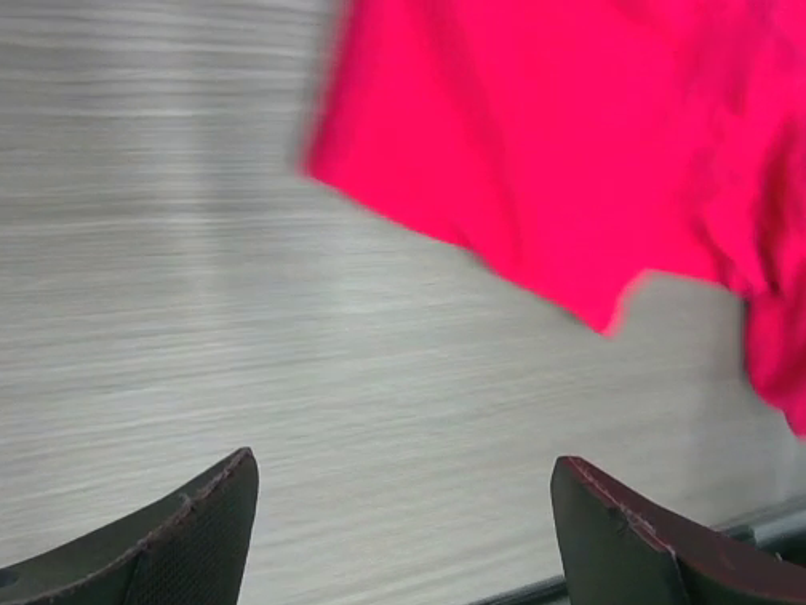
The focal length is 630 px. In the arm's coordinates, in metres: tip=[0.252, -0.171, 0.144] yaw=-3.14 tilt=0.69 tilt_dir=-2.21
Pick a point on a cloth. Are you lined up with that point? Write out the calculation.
Cloth: at (594, 144)
Where the gripper would land if lowered vertically: (269, 334)
Offset right in the image ≈ 0.150 m
Offset up in the image ≈ 0.076 m
Image right, in the arm's axes = (cos(yaw), sin(yaw)) = (cos(-3.14), sin(-3.14)) = (-1.000, -0.002)
Image up, in the arm's axes = (-sin(yaw), cos(yaw)) = (0.002, -1.000)
Move = offset right * image right + offset up * image up = 0.150 * (-1.000, -0.002) + 0.076 * (0.002, -1.000) = (-0.150, -0.076) m
Target = tip + move = (0.252, -0.171) + (-0.150, -0.076) = (0.102, -0.247) m
Length of the move = sqrt((-0.150)^2 + (-0.076)^2) = 0.168 m
Lined up (within 0.02 m)? 0.168 >= 0.02, so no
